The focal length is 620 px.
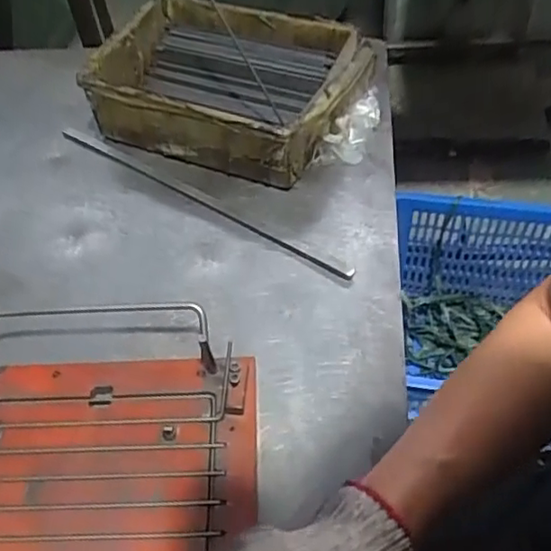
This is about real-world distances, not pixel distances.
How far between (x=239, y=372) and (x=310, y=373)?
0.061 meters

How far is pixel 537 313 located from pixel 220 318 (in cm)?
23.8

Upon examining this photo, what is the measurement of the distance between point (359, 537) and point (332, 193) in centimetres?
35.8

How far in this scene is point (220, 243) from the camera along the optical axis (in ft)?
1.842

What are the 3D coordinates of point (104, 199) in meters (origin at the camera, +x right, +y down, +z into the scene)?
(-0.171, -0.076, 0.615)

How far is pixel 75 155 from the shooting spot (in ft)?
2.171

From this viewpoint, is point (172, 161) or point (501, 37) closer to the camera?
point (172, 161)

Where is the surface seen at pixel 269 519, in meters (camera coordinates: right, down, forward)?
(-0.004, 0.163, 0.407)

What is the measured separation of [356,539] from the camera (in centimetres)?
31.4

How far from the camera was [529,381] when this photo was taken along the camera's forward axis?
36.4 cm

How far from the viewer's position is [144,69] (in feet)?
2.316

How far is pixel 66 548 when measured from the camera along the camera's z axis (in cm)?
39.1

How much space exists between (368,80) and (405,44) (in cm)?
124.9

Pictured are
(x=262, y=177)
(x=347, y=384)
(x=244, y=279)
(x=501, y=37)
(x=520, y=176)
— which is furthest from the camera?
(x=501, y=37)

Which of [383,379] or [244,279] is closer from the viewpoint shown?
[383,379]

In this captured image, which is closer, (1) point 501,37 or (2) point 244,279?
(2) point 244,279

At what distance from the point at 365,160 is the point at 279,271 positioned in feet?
0.523

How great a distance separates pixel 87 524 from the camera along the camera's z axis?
15.76 inches

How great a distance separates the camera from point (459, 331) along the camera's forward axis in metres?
1.273

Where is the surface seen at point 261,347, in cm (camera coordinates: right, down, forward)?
(-1.1, 5.8, 49.3)

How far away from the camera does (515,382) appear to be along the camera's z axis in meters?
0.364

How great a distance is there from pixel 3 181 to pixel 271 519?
0.440 m

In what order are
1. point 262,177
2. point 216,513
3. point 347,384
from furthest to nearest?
point 262,177 → point 347,384 → point 216,513
